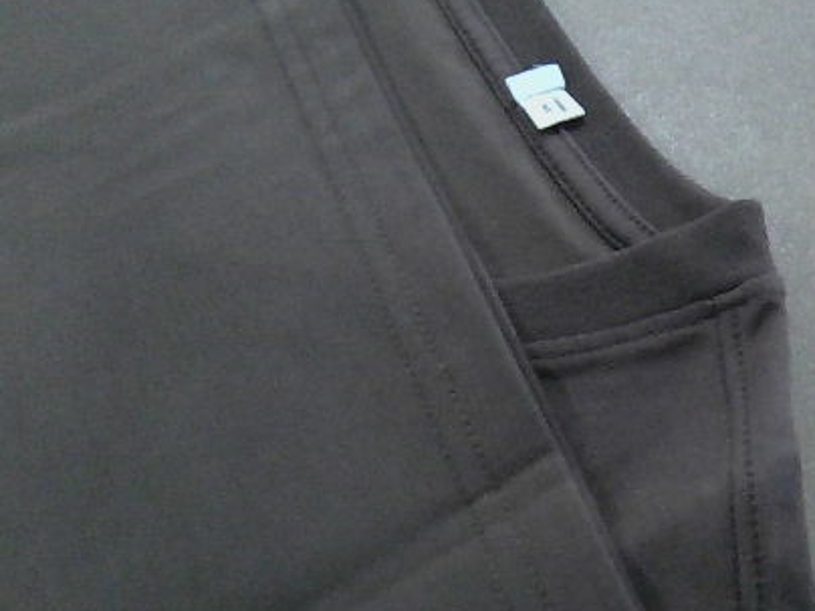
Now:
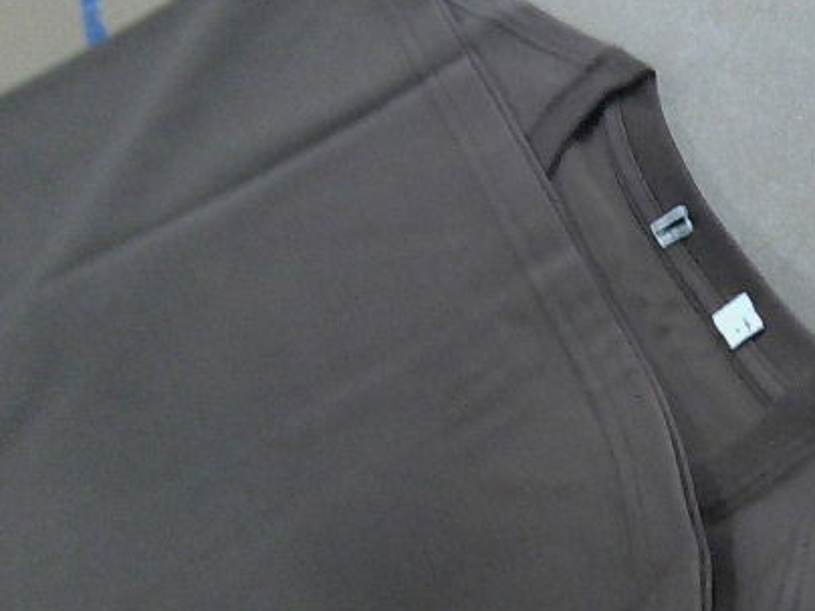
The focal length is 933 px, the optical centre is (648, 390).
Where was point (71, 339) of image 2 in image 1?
out of view
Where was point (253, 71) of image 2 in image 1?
out of view
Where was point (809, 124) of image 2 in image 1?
out of view
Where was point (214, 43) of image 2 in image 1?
out of view
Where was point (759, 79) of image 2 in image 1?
out of view
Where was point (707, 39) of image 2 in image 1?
out of view
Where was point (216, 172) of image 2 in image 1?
out of view
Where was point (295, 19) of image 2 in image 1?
out of view
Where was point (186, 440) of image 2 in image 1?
out of view
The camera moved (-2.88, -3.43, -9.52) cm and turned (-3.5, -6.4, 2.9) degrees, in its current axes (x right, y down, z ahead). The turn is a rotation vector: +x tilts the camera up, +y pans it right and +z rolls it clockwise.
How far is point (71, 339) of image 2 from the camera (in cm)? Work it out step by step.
In image 1: out of view, so can't triangulate
Depth ≈ 33.6 cm
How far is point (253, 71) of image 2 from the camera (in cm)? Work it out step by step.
In image 1: out of view, so can't triangulate
Depth ≈ 37.1 cm
